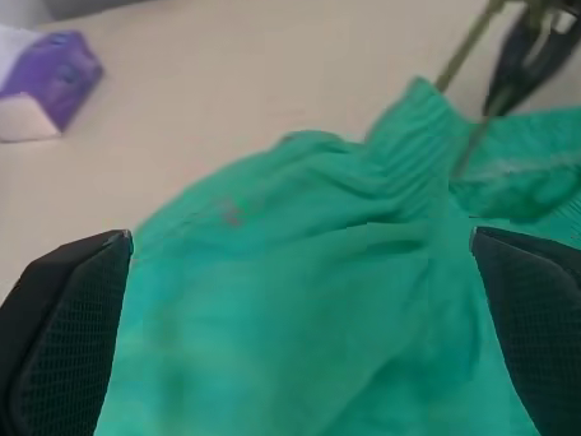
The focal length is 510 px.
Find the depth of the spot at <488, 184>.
299 mm
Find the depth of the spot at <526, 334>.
86 mm
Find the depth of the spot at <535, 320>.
83 mm
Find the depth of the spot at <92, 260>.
80 mm
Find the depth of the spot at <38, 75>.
490 mm
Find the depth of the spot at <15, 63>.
509 mm
